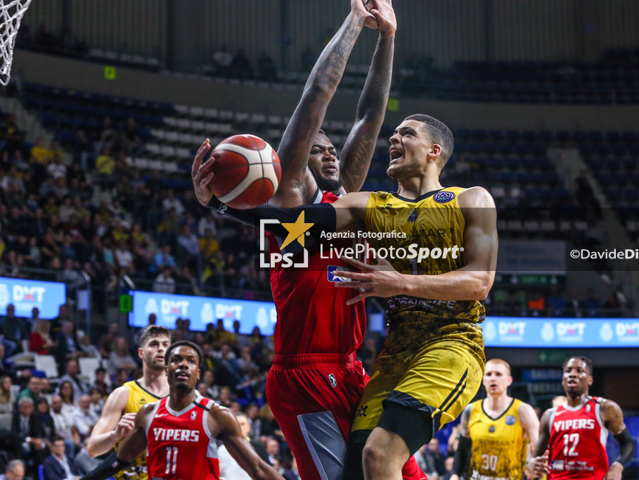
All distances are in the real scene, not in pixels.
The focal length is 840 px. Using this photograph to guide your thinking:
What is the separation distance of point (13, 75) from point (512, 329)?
474 inches

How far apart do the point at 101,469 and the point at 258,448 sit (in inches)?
173

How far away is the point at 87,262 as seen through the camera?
44.7 ft

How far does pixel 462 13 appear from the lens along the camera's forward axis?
83.4 feet

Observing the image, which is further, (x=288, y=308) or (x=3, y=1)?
(x=3, y=1)

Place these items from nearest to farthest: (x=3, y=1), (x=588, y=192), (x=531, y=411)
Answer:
1. (x=3, y=1)
2. (x=531, y=411)
3. (x=588, y=192)

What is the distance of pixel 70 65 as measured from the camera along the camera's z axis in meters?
19.4

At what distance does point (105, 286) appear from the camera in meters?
13.5

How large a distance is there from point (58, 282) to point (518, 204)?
41.4 ft

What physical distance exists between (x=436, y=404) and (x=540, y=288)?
1741 centimetres

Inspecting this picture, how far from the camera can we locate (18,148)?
15.7 m

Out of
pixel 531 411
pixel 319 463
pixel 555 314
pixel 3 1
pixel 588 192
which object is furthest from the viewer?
pixel 588 192

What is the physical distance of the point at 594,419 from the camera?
780 cm

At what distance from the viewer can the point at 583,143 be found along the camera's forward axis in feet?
77.0

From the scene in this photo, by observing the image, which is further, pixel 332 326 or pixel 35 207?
pixel 35 207

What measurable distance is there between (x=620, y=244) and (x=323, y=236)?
60.4ft

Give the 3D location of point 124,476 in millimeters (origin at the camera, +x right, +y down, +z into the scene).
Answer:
(-1459, 1767, 6311)

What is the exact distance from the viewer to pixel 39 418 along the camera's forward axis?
380 inches

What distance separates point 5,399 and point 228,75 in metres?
13.6

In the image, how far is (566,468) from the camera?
7.68 metres

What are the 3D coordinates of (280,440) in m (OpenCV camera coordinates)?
(-0.57, 2.90, 12.19)

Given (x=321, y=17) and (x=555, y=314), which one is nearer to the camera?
(x=555, y=314)

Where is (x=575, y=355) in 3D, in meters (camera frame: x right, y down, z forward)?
(5.77, 2.59, 18.96)
